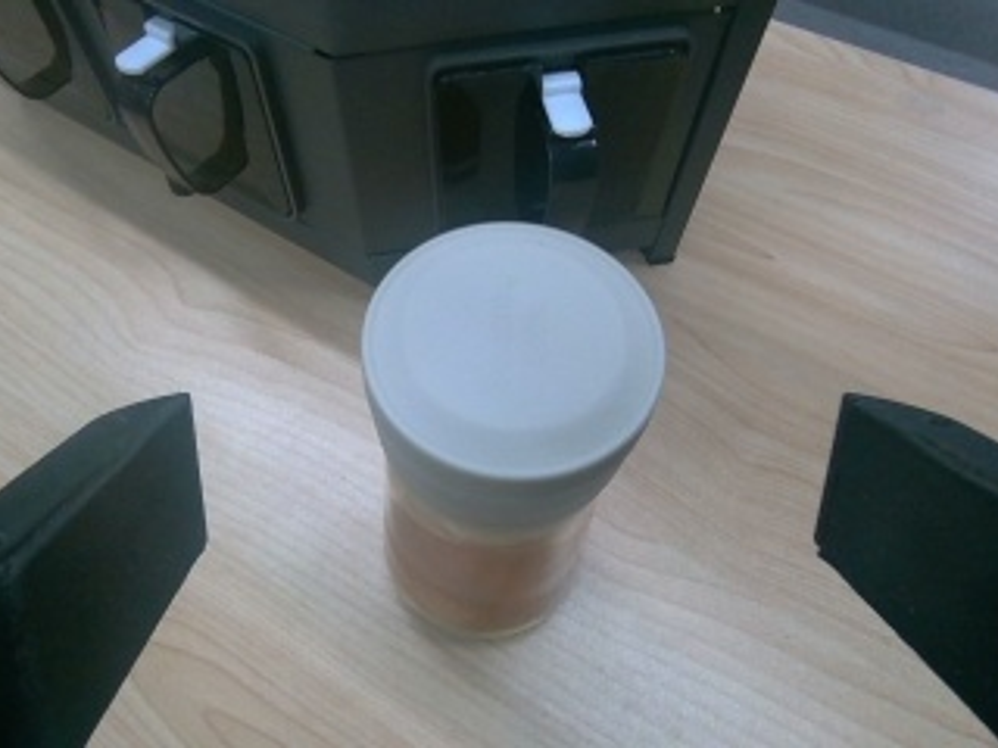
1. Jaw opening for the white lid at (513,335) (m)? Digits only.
0.050
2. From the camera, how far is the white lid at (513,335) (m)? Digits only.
0.119
